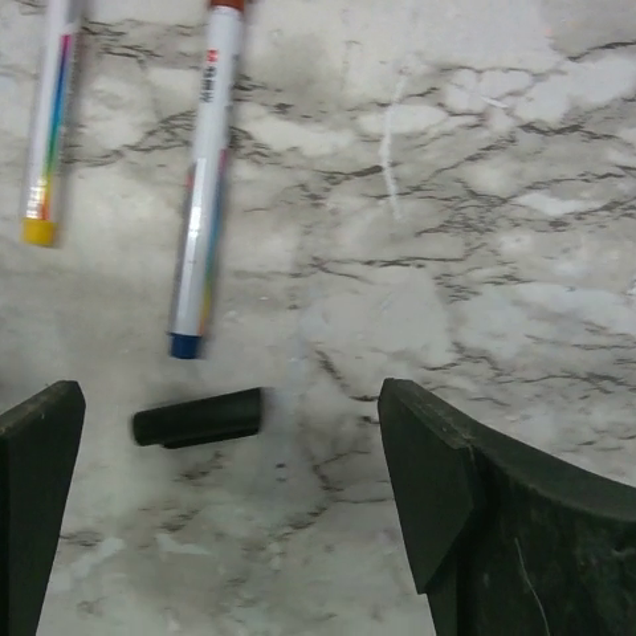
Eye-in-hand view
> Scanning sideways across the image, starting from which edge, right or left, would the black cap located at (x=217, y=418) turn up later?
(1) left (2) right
2
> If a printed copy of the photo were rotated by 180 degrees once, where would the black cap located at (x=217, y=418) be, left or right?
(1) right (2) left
1
